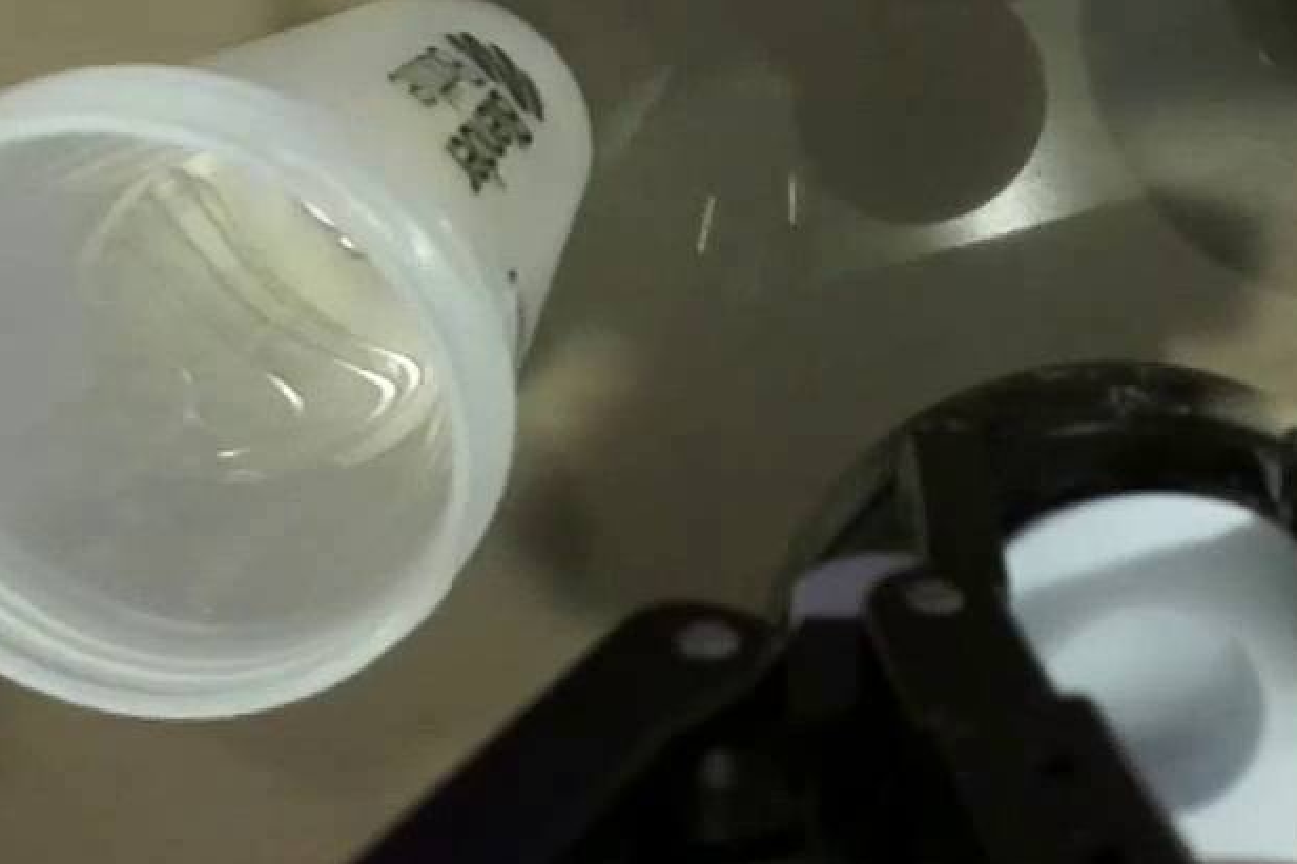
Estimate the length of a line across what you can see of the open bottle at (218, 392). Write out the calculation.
Physical size: about 8.9 cm
Edge pixels: (146, 66), (287, 704)
Size in pixels = sqrt((287 - 146)^2 + (704 - 66)^2) = 653 px
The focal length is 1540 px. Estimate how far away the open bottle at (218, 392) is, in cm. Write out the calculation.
Distance = focal length * physical size / size in pixels = 1540 * 8.9 / 653 = 21.0 cm
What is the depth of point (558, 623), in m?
0.435
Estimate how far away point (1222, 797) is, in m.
0.161
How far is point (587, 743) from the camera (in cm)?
10.6
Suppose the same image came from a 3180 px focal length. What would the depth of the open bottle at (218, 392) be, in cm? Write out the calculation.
Distance = focal length * physical size / size in pixels = 3180 * 8.9 / 653 = 43.3 cm
